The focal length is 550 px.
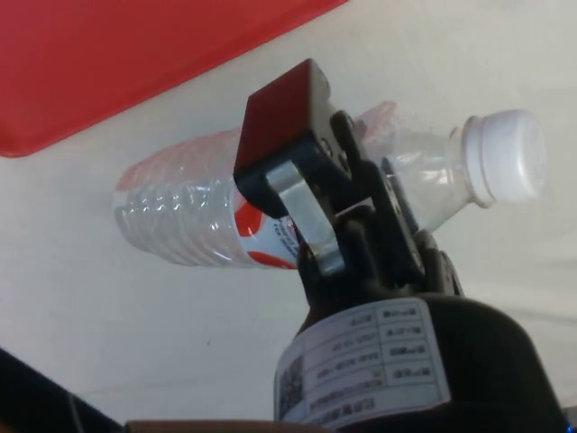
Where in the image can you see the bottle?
(181, 212)

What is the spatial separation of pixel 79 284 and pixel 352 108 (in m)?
0.361

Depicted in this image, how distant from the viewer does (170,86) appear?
44.4cm

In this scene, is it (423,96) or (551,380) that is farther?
(551,380)

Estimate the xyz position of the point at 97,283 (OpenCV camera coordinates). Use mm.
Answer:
(-216, 65, 619)

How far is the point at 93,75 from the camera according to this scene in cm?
44.9

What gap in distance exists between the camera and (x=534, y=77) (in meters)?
0.484

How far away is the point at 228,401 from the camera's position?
2.665ft

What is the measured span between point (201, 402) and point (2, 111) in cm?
50.7

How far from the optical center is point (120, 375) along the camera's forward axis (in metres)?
0.744

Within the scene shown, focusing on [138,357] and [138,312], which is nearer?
[138,312]

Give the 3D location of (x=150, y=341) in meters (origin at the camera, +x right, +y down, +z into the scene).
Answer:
(-0.178, 0.146, 0.699)

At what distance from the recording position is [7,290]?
614 millimetres

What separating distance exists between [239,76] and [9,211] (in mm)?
268

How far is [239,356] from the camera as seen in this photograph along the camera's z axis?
0.739 meters

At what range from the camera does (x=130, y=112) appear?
1.566 feet

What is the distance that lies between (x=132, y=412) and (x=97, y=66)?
54.8 cm

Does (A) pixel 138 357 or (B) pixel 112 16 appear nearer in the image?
(B) pixel 112 16

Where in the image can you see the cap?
(505, 162)
